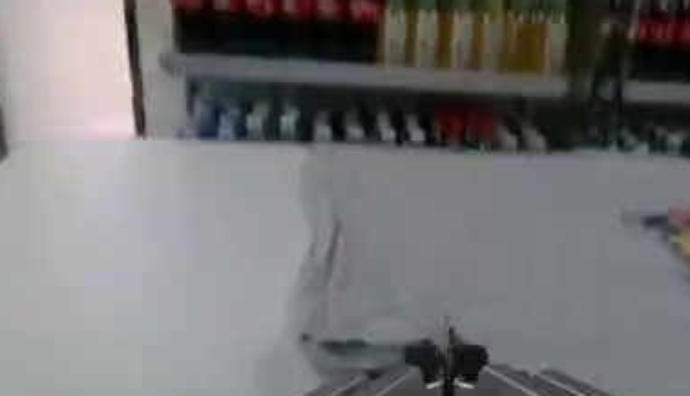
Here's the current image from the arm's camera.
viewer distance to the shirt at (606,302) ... 36 cm
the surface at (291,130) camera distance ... 136 cm
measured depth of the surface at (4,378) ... 29 cm
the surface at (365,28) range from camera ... 131 cm
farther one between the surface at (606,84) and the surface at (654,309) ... the surface at (606,84)
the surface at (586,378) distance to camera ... 29 cm
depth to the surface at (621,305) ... 36 cm
